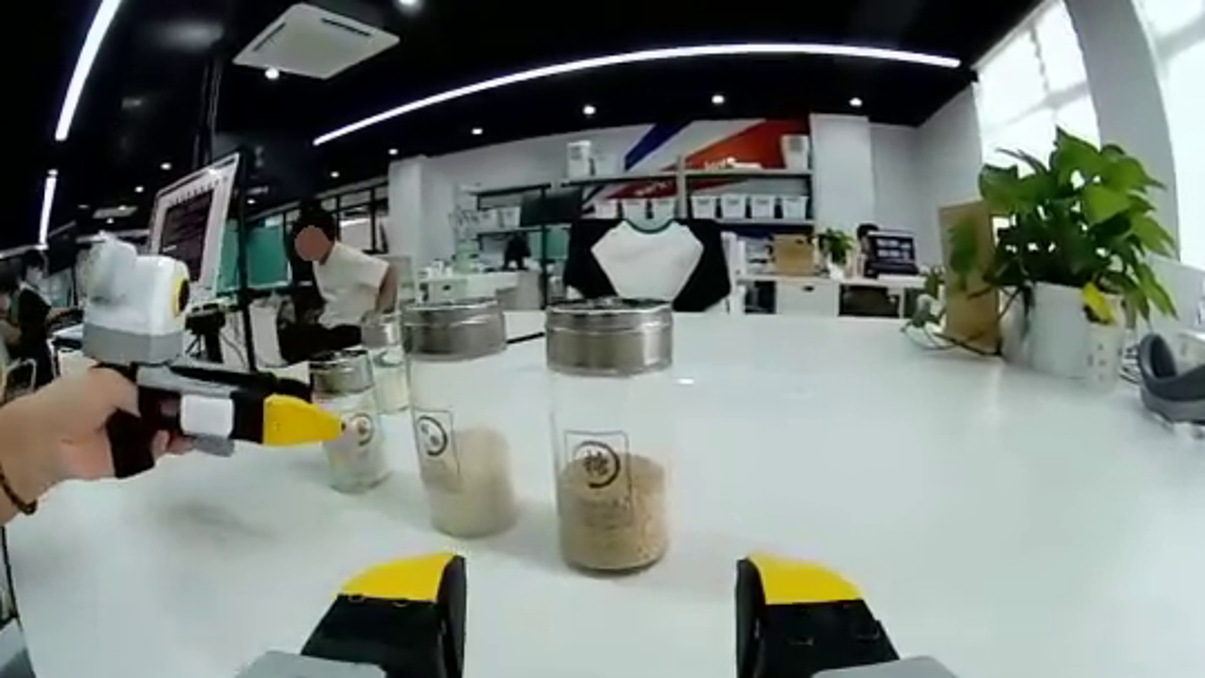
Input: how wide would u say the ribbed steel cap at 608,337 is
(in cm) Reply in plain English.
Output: I'd estimate 2.8 cm.
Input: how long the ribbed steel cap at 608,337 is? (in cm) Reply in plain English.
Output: 4.9 cm end to end.
